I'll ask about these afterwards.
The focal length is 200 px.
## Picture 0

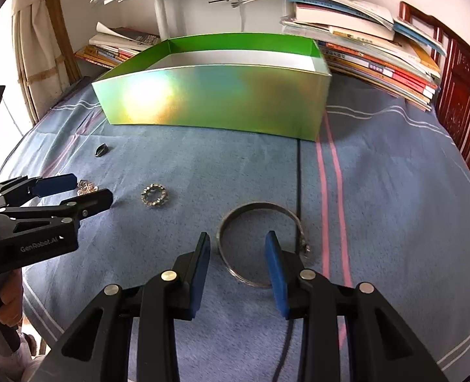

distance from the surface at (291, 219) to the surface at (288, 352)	0.092 m
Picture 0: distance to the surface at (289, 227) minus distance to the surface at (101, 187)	-0.036 m
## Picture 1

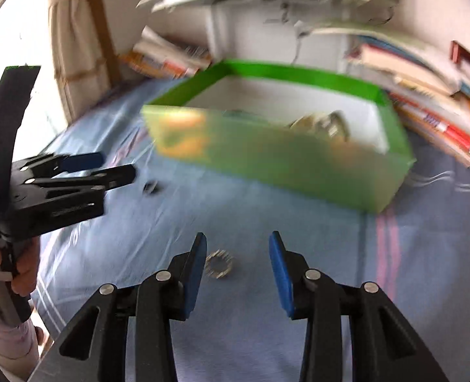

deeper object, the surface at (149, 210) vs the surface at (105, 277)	the surface at (149, 210)
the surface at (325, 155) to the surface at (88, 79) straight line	0.625 m
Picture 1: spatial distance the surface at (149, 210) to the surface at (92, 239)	0.078 m
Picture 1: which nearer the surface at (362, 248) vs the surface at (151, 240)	the surface at (362, 248)
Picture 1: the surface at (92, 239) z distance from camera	0.173 m
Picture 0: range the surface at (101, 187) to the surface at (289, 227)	0.180 m
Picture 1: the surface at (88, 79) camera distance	0.391 m
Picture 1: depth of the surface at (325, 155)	0.143 m
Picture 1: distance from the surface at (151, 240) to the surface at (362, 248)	0.191 m
